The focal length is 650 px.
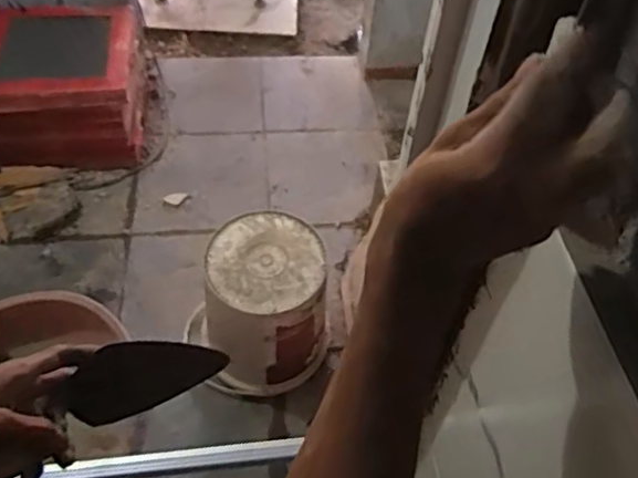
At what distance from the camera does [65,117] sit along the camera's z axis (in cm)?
178.7

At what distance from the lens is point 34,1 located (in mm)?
1948

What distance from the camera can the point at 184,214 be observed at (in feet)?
6.22

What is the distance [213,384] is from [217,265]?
1.093 ft

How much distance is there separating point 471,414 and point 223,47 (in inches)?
73.74

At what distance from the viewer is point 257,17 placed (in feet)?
8.94

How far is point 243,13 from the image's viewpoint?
2712 millimetres

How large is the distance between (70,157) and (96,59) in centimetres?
30.4

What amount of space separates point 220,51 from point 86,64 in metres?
0.88

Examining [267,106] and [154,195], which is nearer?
[154,195]

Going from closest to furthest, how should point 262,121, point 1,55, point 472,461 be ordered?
point 472,461 → point 1,55 → point 262,121

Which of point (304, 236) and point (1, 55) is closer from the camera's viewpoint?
point (304, 236)

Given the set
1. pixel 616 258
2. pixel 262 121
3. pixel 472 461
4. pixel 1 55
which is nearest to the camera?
pixel 616 258

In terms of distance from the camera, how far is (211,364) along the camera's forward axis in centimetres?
61.4

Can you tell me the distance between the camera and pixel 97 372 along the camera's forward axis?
0.54 m

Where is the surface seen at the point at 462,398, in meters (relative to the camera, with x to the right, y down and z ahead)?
(0.267, 0.290, 1.230)

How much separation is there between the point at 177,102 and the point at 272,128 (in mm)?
335

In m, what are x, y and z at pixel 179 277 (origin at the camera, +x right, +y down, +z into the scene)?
(-0.369, 0.095, 1.774)

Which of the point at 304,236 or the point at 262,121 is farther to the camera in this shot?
the point at 262,121

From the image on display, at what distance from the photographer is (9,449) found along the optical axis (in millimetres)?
473

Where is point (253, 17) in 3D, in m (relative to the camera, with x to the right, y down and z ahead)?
(-0.279, -0.953, 2.718)

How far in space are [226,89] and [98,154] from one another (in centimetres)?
52.9

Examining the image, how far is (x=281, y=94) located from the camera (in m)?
2.23
